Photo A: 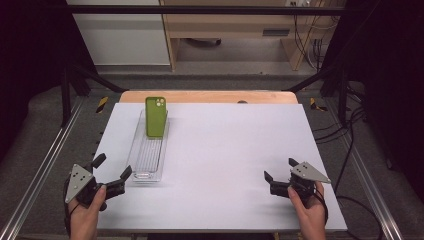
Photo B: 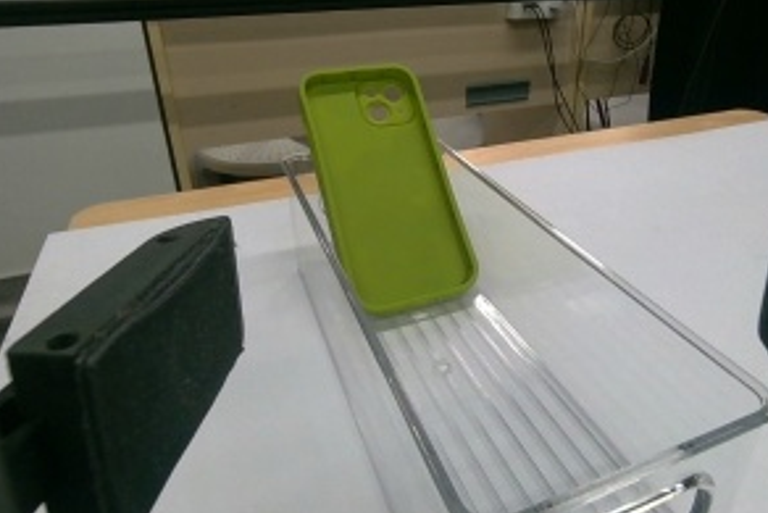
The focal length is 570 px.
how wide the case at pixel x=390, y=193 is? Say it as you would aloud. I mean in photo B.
eight centimetres

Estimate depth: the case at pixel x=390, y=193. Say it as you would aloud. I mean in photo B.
thirty-four centimetres

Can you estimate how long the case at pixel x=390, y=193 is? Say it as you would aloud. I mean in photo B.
fifteen centimetres

